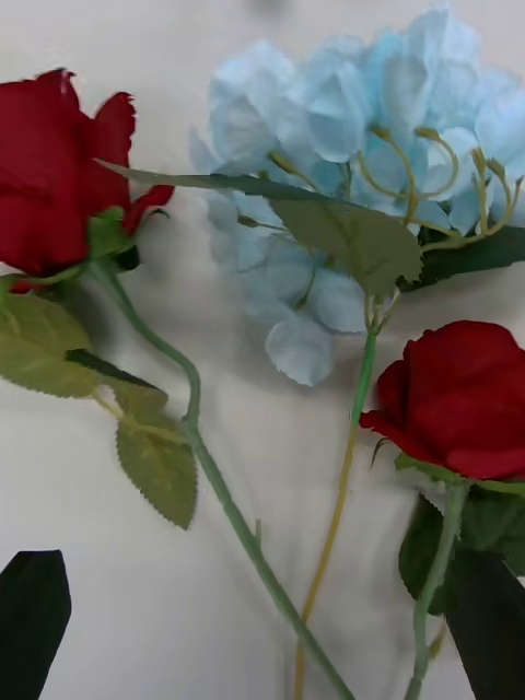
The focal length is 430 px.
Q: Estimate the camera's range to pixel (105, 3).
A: 0.216 metres
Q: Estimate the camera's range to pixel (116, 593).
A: 0.198 metres
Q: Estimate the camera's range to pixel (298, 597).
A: 0.211 metres
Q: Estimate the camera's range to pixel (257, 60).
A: 0.152 metres
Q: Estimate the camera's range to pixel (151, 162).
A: 0.215 metres
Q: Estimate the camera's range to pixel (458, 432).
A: 0.168 metres
